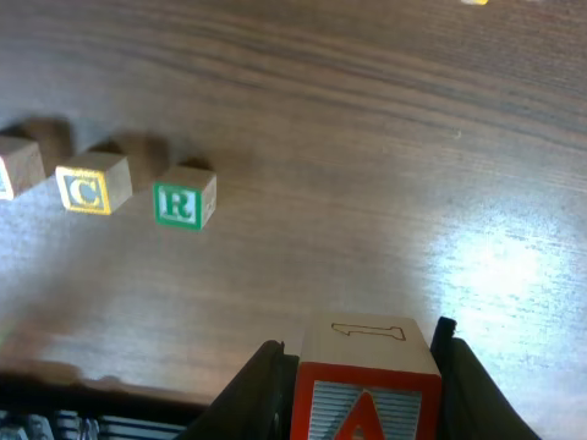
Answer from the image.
The camera sees the green block at a depth of 10 inches.
